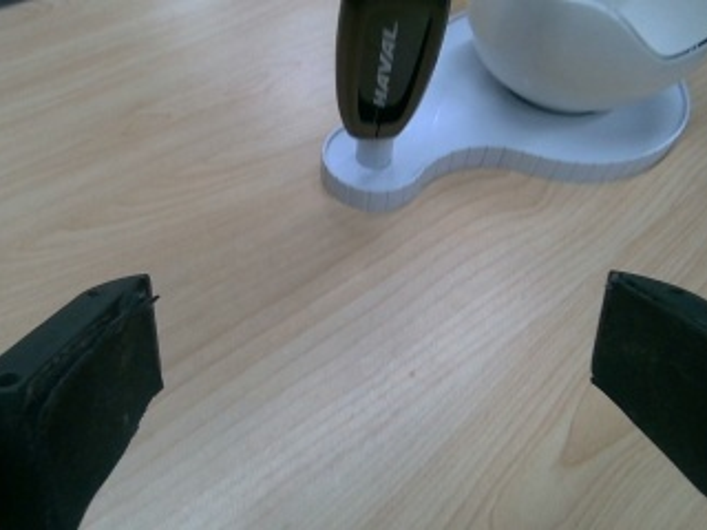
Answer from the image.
The point at (650, 449) — depth?
Answer: 20.2 centimeters
What distance is there between the point at (553, 290) and the point at (166, 266)?
Answer: 19.3 centimeters
Camera-to-point at (166, 266) range?
Answer: 23.5 centimeters
In this picture, how far from the camera is the point at (392, 179)?
Answer: 25.7 centimeters
The point at (484, 197) is how far from the camera?
Answer: 27.4 centimeters
Does the gap between the lens and the point at (553, 290) exceed 14 centimeters? Reply YES or NO.
Answer: YES
How far would I have to move to get from the point at (76, 179) to the point at (392, 179) in a straight line?
Answer: 17.8 centimeters
